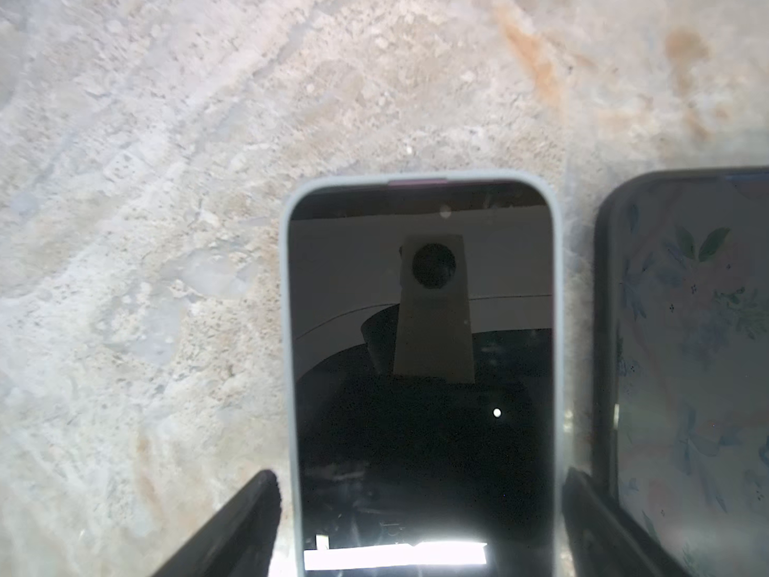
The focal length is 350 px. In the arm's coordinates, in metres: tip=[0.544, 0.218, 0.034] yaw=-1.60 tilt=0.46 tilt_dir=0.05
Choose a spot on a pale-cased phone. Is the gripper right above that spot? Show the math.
Pale-cased phone: at (422, 328)
Going straight down, the gripper lands at: (417, 486)
Gap right in the image: about 0.002 m
Gap up in the image: about 0.040 m
Image right, in the arm's axes = (cos(yaw), sin(yaw)) = (cos(-1.60), sin(-1.60)) = (-0.029, -1.000)
Image up, in the arm's axes = (-sin(yaw), cos(yaw)) = (1.000, -0.029)
Move = gap right * image right + gap up * image up = 0.002 * (-0.029, -1.000) + 0.040 * (1.000, -0.029) = (0.040, -0.003) m
Target = tip + move = (0.544, 0.218) + (0.040, -0.003) = (0.584, 0.215) m
Distance to move = sqrt(0.040^2 + (-0.003)^2) = 0.040 m
Lined up (within 0.02 m)? 0.040 >= 0.02, so no
